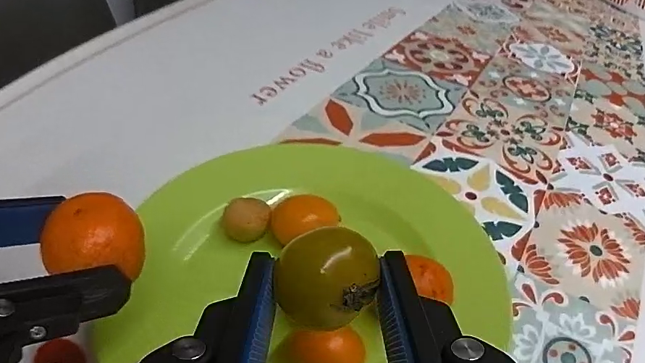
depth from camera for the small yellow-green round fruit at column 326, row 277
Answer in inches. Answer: 4.1 in or so.
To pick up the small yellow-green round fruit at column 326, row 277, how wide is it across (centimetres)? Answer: Around 2.7 cm, I'd say.
